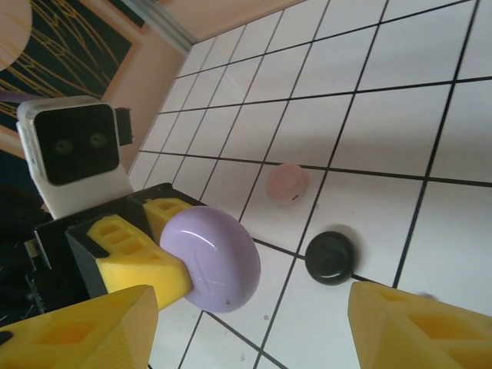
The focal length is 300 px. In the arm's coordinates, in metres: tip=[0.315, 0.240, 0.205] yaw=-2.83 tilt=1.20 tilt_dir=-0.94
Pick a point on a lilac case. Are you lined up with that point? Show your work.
Lilac case: at (211, 257)
Going straight down, the gripper lands at: (423, 356)
Offset right in the picture ≈ -0.023 m
Offset up in the picture ≈ 0.021 m
Picture right, in the arm's axes = (cos(yaw), sin(yaw)) = (cos(-2.83), sin(-2.83)) = (-0.952, -0.307)
Picture up, in the arm's axes = (-sin(yaw), cos(yaw)) = (0.307, -0.952)
Move = offset right × picture right + offset up × picture up = -0.023 × (-0.952, -0.307) + 0.021 × (0.307, -0.952) = (0.028, -0.013) m
Goal = tip + move = (0.315, 0.240) + (0.028, -0.013) = (0.343, 0.227) m
Distance to move = √(0.028² + (-0.013)²) = 0.031 m
Lined up (within 0.02 m)? 0.031 ≥ 0.02, so no
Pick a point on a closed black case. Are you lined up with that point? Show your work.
Closed black case: at (330, 257)
Going straight down, the gripper lands at: (423, 356)
Offset right in the picture ≈ -0.046 m
Offset up in the picture ≈ 0.080 m
Picture right, in the arm's axes = (cos(yaw), sin(yaw)) = (cos(-2.83), sin(-2.83)) = (-0.952, -0.307)
Picture up, in the arm's axes = (-sin(yaw), cos(yaw)) = (0.307, -0.952)
Move = offset right × picture right + offset up × picture up = -0.046 × (-0.952, -0.307) + 0.080 × (0.307, -0.952) = (0.068, -0.062) m
Goal = tip + move = (0.315, 0.240) + (0.068, -0.062) = (0.383, 0.178) m
Distance to move = √(0.068² + (-0.062)²) = 0.092 m
Lined up (within 0.02 m)? 0.092 ≥ 0.02, so no
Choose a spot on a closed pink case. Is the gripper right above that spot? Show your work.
Closed pink case: at (286, 184)
Going straight down, the gripper lands at: (423, 356)
Offset right in the picture ≈ -0.081 m
Offset up in the picture ≈ 0.174 m
Picture right, in the arm's axes = (cos(yaw), sin(yaw)) = (cos(-2.83), sin(-2.83)) = (-0.952, -0.307)
Picture up, in the arm's axes = (-sin(yaw), cos(yaw)) = (0.307, -0.952)
Move = offset right × picture right + offset up × picture up = -0.081 × (-0.952, -0.307) + 0.174 × (0.307, -0.952) = (0.131, -0.141) m
Goal = tip + move = (0.315, 0.240) + (0.131, -0.141) = (0.446, 0.099) m
Distance to move = √(0.131² + (-0.141)²) = 0.192 m
Lined up (within 0.02 m)? 0.192 ≥ 0.02, so no
